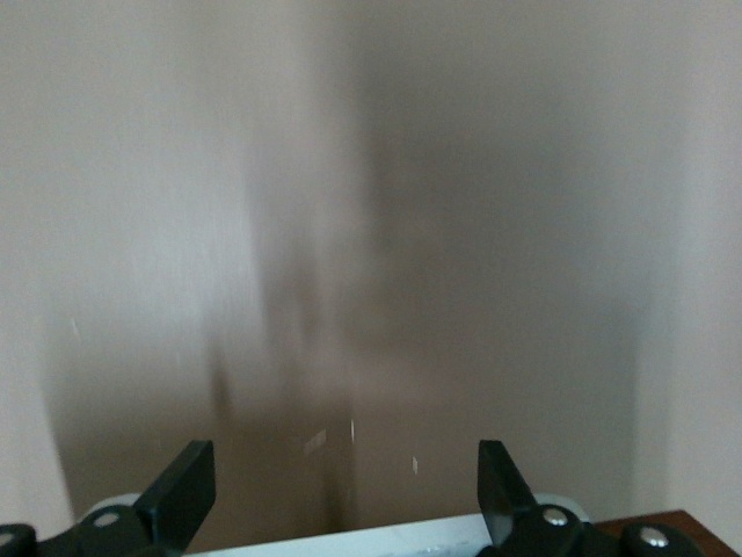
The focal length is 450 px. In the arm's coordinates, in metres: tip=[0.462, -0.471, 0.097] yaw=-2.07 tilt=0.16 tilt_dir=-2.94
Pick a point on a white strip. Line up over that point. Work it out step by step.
White strip: at (348, 540)
Where the gripper would land: (339, 353)
Gap right in the image: about -0.001 m
Gap up in the image: about -0.017 m
Image right, in the arm's axes = (cos(yaw), sin(yaw)) = (cos(-2.07), sin(-2.07)) = (-0.479, -0.878)
Image up, in the arm's axes = (-sin(yaw), cos(yaw)) = (0.878, -0.479)
Move = gap right * image right + gap up * image up = -0.001 * (-0.479, -0.878) + (-0.017) * (0.878, -0.479) = (-0.014, 0.009) m
New position = tip + move = (0.462, -0.471) + (-0.014, 0.009) = (0.448, -0.462) m
Distance to move = sqrt((-0.014)^2 + 0.009^2) = 0.017 m
Lined up before the move (within 0.02 m)? 0.017 < 0.02, so yes
